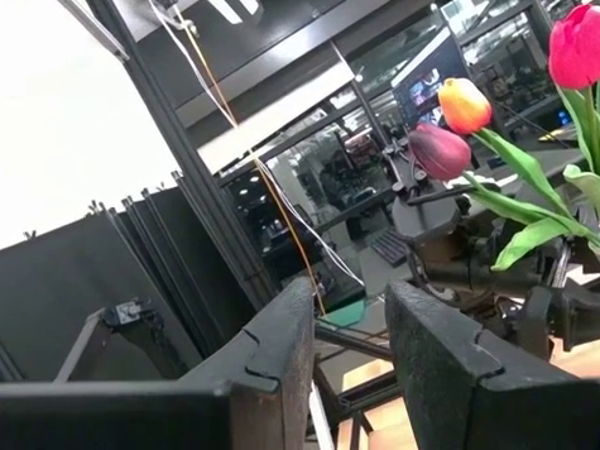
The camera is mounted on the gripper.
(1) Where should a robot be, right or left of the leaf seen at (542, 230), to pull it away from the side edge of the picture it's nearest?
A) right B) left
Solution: B) left
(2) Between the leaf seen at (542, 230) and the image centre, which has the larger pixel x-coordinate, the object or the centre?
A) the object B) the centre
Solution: A) the object
